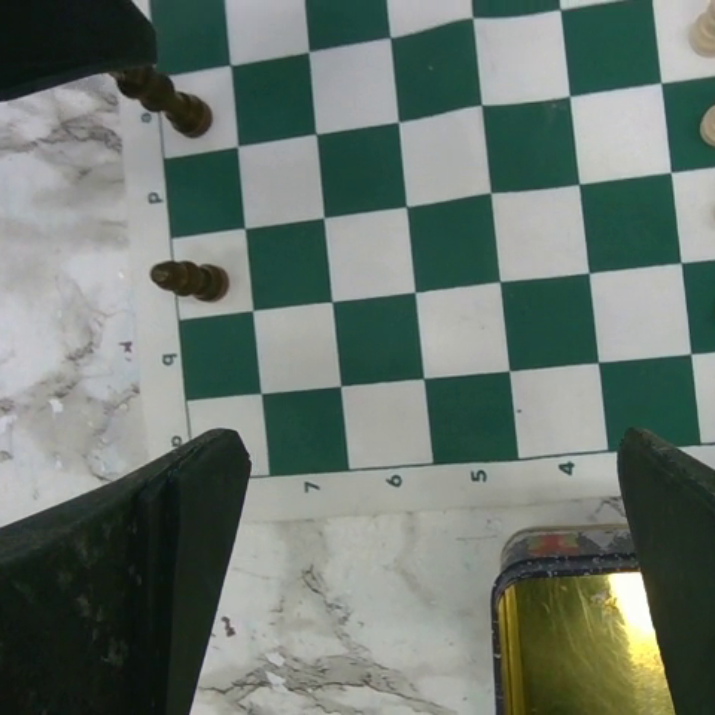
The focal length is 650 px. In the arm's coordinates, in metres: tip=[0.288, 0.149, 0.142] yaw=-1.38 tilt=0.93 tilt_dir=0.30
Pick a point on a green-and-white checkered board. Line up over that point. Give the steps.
Green-and-white checkered board: at (450, 182)
Spot straight below the gripper: (484, 419)
Offset right in the picture ≈ -0.013 m
Offset up in the picture ≈ 0.100 m
Picture right, in the arm's axes = (cos(yaw), sin(yaw)) = (cos(-1.38), sin(-1.38)) = (0.190, -0.982)
Picture up, in the arm's axes = (-sin(yaw), cos(yaw)) = (0.982, 0.190)
Move = offset right × picture right + offset up × picture up = -0.013 × (0.190, -0.982) + 0.100 × (0.982, 0.190) = (0.096, 0.032) m
Goal = tip + move = (0.288, 0.149) + (0.096, 0.032) = (0.384, 0.181) m
Length of the move = √(0.096² + 0.032²) = 0.101 m
Lined up already (within 0.02 m)? 0.101 ≥ 0.02, so no
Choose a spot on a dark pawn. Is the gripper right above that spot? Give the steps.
Dark pawn: at (195, 282)
Spot straight below the gripper: (484, 419)
Offset right in the picture ≈ -0.117 m
Offset up in the picture ≈ 0.058 m
Picture right, in the arm's axes = (cos(yaw), sin(yaw)) = (cos(-1.38), sin(-1.38)) = (0.190, -0.982)
Picture up, in the arm's axes = (-sin(yaw), cos(yaw)) = (0.982, 0.190)
Move = offset right × picture right + offset up × picture up = -0.117 × (0.190, -0.982) + 0.058 × (0.982, 0.190) = (0.035, 0.126) m
Goal = tip + move = (0.288, 0.149) + (0.035, 0.126) = (0.323, 0.275) m
Length of the move = √(0.035² + 0.126²) = 0.131 m
Lined up (within 0.02 m)? 0.131 ≥ 0.02, so no
